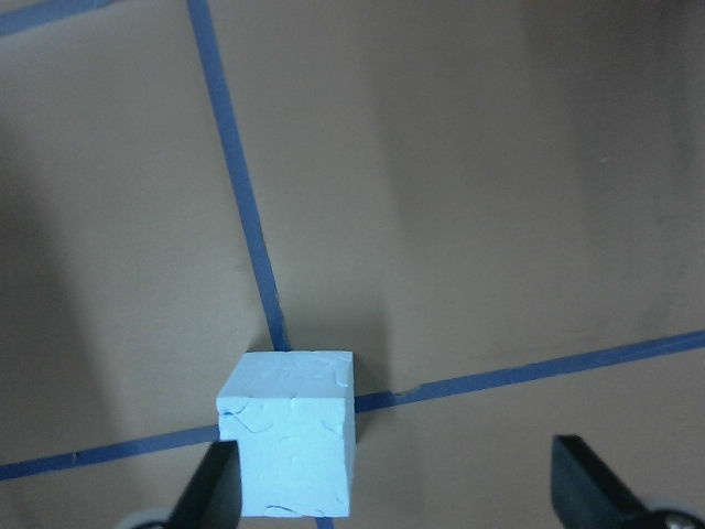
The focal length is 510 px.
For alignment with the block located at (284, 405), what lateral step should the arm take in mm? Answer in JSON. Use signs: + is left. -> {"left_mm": 43}
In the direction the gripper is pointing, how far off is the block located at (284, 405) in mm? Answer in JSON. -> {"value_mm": 66}
